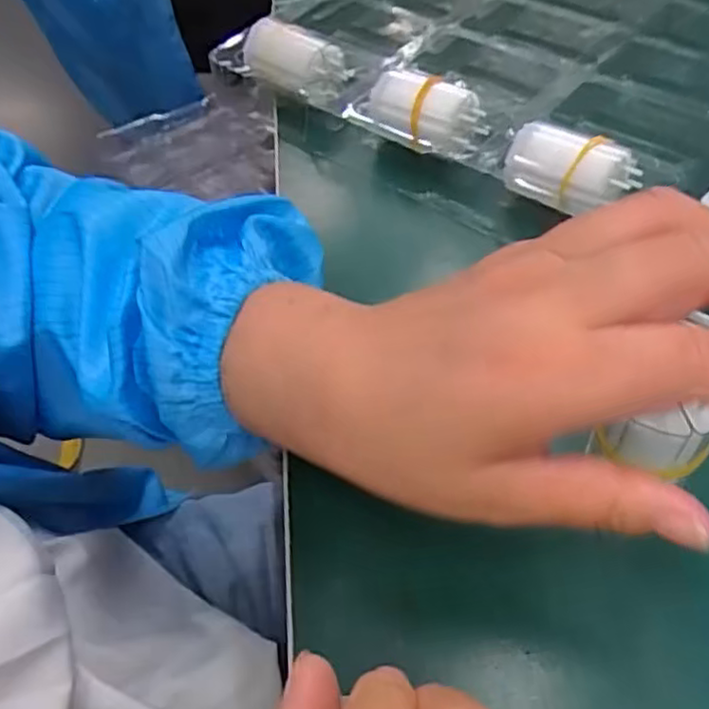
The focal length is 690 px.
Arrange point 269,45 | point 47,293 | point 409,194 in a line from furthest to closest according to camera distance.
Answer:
point 269,45 → point 409,194 → point 47,293

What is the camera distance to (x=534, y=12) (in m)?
0.50

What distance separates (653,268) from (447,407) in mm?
65

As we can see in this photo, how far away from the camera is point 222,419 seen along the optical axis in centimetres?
25.7

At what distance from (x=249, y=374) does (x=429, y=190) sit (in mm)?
209

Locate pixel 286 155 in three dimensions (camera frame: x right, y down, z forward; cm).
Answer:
(-4.2, -12.4, 44.4)

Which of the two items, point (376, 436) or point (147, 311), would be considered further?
point (147, 311)

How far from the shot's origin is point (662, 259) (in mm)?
178

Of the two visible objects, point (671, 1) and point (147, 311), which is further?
point (671, 1)

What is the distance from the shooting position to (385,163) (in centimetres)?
42.0

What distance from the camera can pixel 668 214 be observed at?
0.18 metres

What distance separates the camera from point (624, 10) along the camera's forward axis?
48.7 centimetres

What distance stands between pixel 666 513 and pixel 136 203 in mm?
228

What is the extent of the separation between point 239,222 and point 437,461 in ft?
0.47

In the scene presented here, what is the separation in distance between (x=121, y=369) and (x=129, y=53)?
1.20 metres

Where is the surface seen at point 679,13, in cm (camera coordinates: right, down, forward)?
(22.4, -23.3, 48.1)

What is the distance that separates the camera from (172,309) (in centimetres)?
25.0

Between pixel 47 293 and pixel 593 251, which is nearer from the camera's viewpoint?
pixel 593 251

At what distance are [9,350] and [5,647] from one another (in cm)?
11.7

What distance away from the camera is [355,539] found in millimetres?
263

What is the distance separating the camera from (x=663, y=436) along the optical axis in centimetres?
22.2

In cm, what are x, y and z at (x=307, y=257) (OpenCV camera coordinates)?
(-2.0, -4.2, 31.1)

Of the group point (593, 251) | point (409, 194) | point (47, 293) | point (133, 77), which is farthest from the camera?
point (133, 77)
